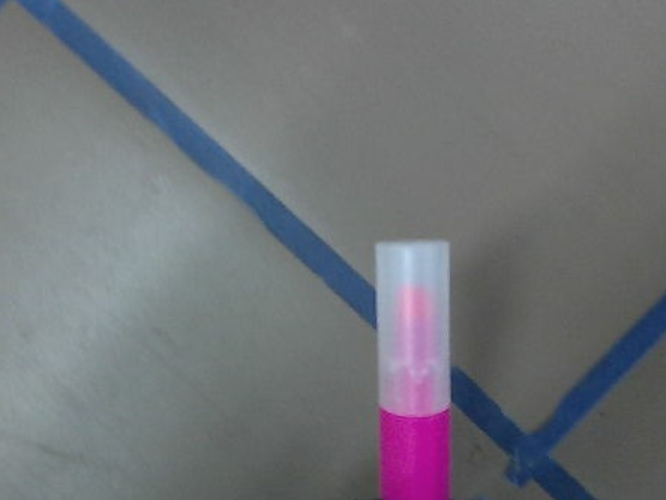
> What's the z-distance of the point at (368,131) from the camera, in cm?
about 23.5 centimetres
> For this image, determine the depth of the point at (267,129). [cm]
about 23.6 centimetres
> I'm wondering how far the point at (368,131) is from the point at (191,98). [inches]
about 2.3 inches
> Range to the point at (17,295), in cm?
about 23.6 centimetres
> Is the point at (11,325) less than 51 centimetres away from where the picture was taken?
yep
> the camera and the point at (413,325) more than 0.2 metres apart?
nope
